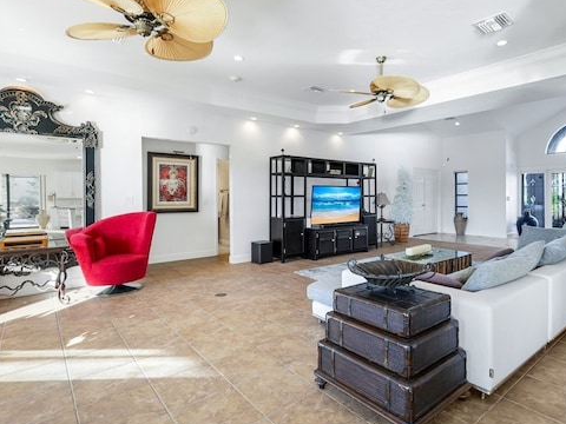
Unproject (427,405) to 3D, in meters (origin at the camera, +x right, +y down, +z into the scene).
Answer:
(0.76, 1.01, 1.71)

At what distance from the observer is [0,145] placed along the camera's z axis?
460cm

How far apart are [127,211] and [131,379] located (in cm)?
342

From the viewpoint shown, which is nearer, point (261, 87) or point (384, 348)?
point (384, 348)

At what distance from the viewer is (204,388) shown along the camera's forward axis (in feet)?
7.65

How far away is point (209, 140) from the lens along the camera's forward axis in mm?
6148

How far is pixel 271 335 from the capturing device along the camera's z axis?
121 inches

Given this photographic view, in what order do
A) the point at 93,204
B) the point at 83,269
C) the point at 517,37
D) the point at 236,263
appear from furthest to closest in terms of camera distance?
the point at 236,263, the point at 93,204, the point at 83,269, the point at 517,37

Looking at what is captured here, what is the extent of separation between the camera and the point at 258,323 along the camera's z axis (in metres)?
3.36

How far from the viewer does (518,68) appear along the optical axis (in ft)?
13.2

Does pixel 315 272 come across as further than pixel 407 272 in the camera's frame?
Yes

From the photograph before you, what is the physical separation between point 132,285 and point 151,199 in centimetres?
190

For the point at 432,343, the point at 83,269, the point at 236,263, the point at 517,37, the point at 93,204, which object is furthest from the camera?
the point at 236,263

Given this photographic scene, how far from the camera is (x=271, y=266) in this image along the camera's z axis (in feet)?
19.4

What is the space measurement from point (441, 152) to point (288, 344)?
30.3 ft

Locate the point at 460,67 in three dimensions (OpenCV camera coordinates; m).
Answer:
(2.46, -2.00, 4.36)

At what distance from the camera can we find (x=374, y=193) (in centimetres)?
843

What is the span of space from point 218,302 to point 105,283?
55.8 inches

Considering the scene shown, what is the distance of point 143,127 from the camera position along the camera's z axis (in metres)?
5.55

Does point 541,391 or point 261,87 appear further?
point 261,87

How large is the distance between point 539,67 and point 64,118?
20.8ft

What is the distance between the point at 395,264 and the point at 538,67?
3.71 meters

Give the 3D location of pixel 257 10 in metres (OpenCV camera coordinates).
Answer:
(-0.22, -1.90, 3.14)
